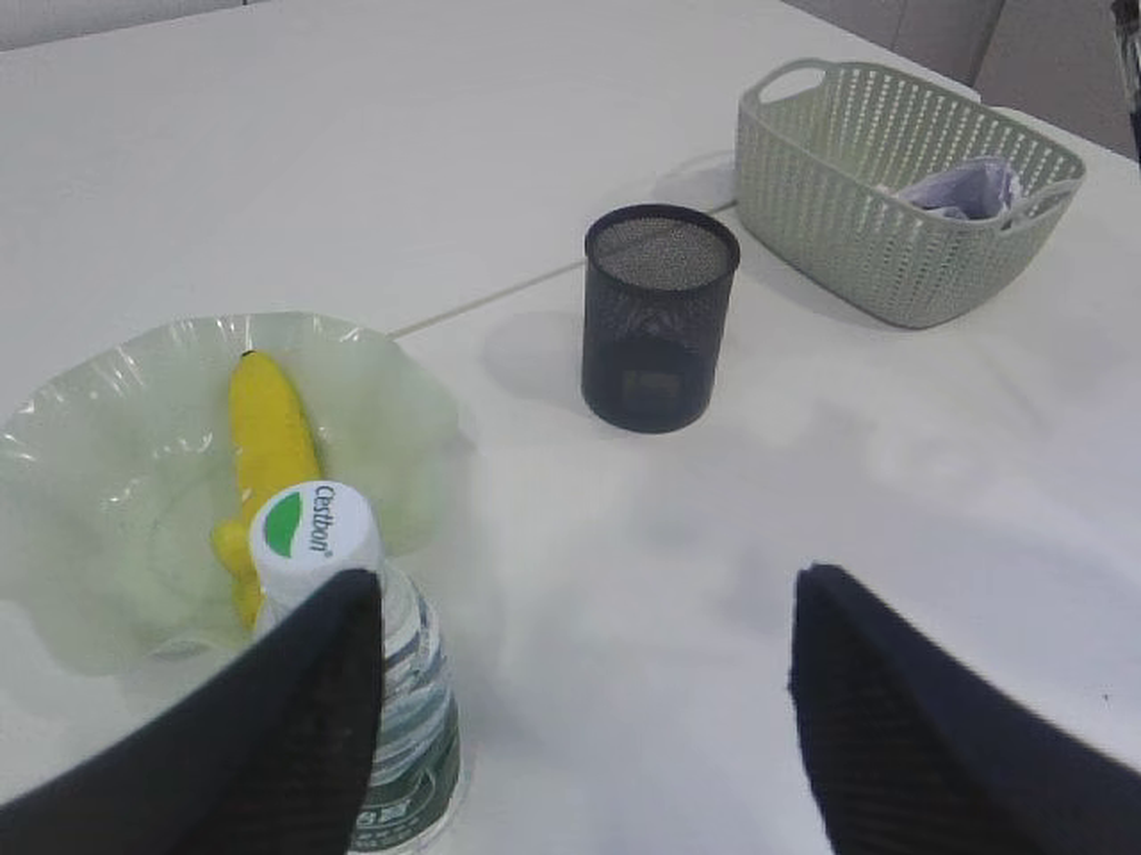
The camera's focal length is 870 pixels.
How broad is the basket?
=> Close to 21.3 cm.
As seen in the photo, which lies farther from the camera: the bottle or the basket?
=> The basket is further.
